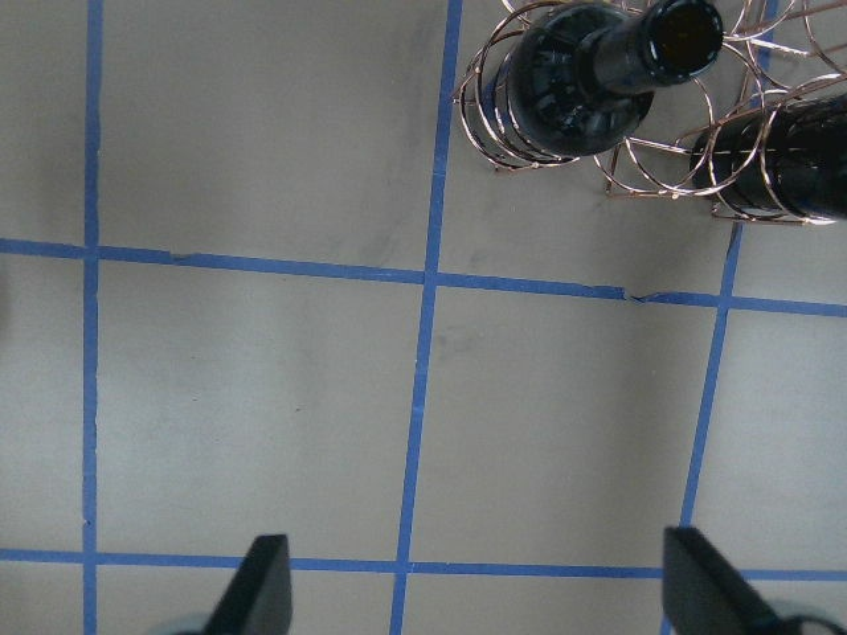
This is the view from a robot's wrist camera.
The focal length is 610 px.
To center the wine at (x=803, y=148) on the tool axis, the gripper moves 198 mm right and 136 mm up.
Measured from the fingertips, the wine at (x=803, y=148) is 308 mm away.
